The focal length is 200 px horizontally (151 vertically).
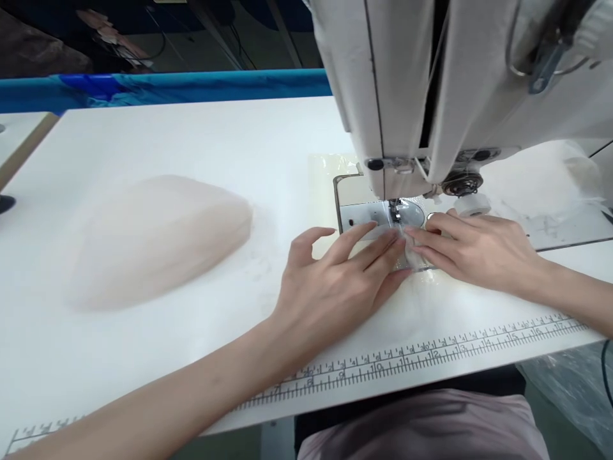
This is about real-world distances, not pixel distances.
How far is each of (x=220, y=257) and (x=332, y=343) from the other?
15.8 cm

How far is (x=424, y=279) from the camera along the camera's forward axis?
0.181 m

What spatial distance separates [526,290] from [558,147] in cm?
28.8

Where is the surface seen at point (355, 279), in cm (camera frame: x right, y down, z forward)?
(3.4, 5.1, 15.9)

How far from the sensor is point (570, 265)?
4.74 inches

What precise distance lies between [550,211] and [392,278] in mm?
229

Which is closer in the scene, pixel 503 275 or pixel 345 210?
pixel 503 275

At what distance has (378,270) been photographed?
6.66 inches

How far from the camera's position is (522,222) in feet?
0.535

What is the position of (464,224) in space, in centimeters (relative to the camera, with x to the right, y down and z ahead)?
(12.5, -0.7, 13.9)

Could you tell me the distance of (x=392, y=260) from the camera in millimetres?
181

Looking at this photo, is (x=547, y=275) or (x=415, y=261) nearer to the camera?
(x=547, y=275)

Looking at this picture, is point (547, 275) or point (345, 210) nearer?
point (547, 275)

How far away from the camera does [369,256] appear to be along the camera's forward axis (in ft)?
0.603

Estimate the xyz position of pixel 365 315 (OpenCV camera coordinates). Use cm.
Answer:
(4.3, 9.3, 16.5)

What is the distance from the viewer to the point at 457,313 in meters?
0.157

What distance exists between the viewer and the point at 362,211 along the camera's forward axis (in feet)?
0.806

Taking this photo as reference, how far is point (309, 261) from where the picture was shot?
18.3 centimetres

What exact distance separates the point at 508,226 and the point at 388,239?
4.63 inches

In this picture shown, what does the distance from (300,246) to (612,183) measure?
36.0cm

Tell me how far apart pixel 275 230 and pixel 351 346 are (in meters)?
0.179
